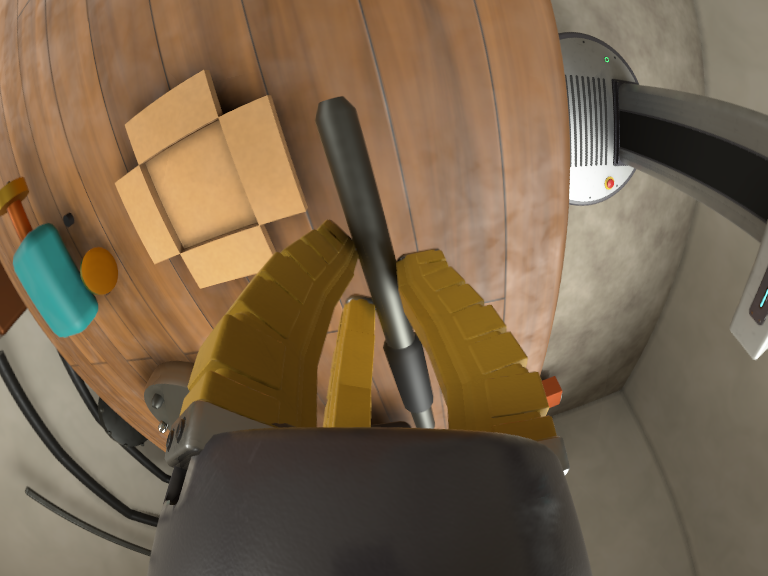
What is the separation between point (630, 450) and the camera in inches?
60.58

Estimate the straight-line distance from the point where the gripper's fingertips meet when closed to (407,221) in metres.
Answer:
0.110

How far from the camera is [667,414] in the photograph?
1.326m

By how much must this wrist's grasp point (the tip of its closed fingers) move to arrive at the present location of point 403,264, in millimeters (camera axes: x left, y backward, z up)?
(-15, 10, 6)

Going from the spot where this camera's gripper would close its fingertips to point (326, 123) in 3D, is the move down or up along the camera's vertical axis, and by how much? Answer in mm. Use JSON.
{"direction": "up", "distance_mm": 53}

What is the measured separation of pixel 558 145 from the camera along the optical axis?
19.0 centimetres

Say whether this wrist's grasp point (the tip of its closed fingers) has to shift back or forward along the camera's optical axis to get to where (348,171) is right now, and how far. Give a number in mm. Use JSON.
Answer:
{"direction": "back", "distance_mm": 35}

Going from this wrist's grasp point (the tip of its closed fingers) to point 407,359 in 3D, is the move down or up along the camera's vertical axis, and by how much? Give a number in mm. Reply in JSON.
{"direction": "down", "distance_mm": 43}

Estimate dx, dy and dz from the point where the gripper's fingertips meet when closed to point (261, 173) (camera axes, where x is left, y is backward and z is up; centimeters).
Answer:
(8.1, -5.0, 7.8)

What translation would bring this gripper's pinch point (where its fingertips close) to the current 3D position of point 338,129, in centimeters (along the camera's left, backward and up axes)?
(0.9, 4.4, 5.1)

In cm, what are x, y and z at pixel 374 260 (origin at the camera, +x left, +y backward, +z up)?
(0.4, -12.2, 1.2)

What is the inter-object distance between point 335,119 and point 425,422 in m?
0.199

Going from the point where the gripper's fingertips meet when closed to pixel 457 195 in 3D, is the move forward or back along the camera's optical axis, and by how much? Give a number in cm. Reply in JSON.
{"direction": "forward", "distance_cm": 8.3}

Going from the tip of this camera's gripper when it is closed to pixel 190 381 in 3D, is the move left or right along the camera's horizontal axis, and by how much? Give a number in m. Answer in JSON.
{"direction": "left", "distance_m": 0.033}

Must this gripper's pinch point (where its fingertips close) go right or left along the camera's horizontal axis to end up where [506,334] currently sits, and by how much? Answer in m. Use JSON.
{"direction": "right", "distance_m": 0.042}

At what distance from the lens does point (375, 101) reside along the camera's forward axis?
0.576 feet

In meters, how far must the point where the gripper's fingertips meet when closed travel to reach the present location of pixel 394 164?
0.111

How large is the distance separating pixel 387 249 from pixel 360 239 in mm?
13

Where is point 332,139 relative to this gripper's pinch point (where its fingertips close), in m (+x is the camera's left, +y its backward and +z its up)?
(0.012, 0.042, 0.048)
